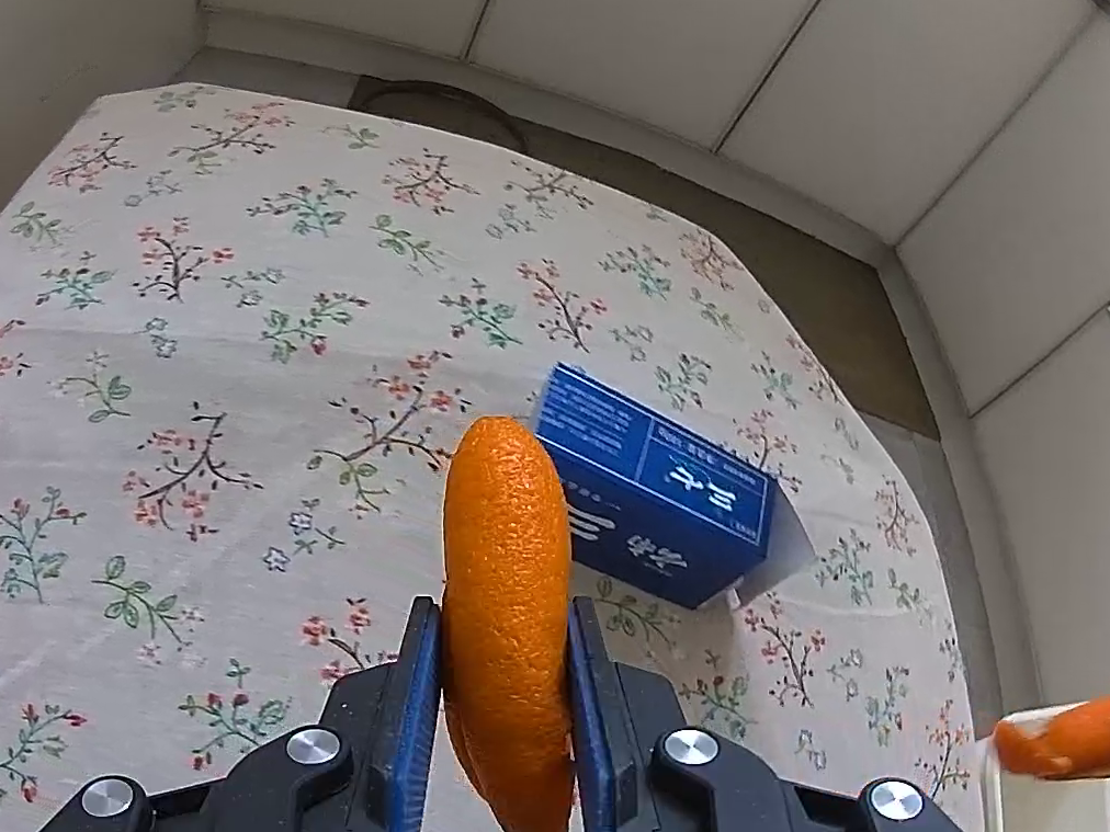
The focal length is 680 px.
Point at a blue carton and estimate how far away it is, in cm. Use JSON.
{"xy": [655, 493], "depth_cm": 24.9}
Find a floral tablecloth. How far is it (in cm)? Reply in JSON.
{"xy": [123, 395], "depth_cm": 24.8}
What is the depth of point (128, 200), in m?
0.30
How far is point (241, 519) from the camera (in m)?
0.25
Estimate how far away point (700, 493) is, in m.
0.26
